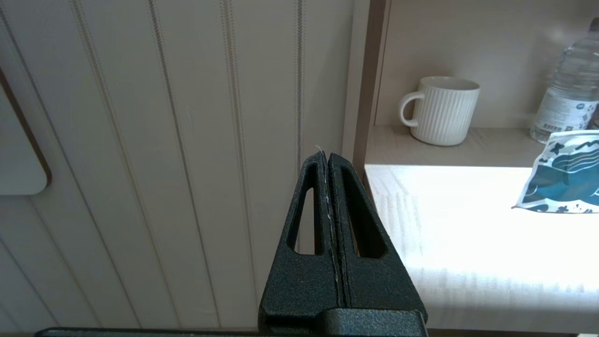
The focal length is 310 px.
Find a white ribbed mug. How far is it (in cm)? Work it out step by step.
Position in the image: (446, 95)
Edge pixels: (402, 98), (471, 118)
Size in the image = sqrt((471 - 402)^2 + (118 - 98)^2) = 72 px
True size ≈ 10.4 cm
Depth = focal length * true size / size in the image = 310 * 10.4 / 72 = 44.8 cm
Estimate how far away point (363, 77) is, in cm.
35.1
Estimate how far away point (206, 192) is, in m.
0.618
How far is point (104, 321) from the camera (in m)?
0.778
